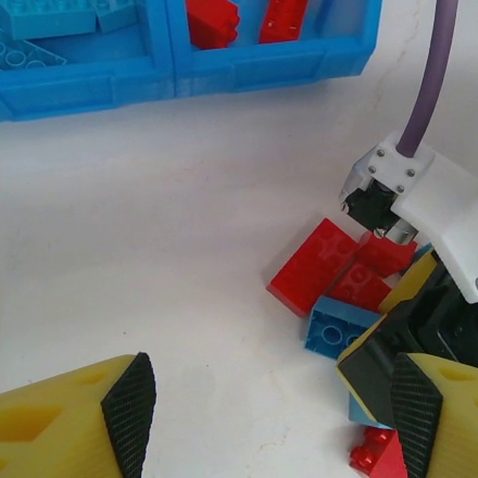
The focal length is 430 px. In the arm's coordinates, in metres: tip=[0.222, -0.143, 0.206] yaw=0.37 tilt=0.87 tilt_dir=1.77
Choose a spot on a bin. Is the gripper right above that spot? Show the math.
Bin: at (47, 91)
Spot straight below the gripper: (214, 391)
Gap right in the image ≈ -0.117 m
Gap up in the image ≈ 0.179 m
Image right, in the arm's axes = (cos(yaw), sin(yaw)) = (cos(0.37), sin(0.37)) = (0.932, 0.362)
Image up, in the arm's axes = (-sin(yaw), cos(yaw)) = (-0.362, 0.932)
Move = gap right * image right + gap up * image up = -0.117 * (0.932, 0.362) + 0.179 * (-0.362, 0.932) = (-0.174, 0.124) m
New position = tip + move = (0.222, -0.143) + (-0.174, 0.124) = (0.048, -0.019) m
Length of the move = sqrt((-0.174)^2 + 0.124^2) = 0.214 m
Lined up (within 0.02 m)? 0.214 >= 0.02, so no
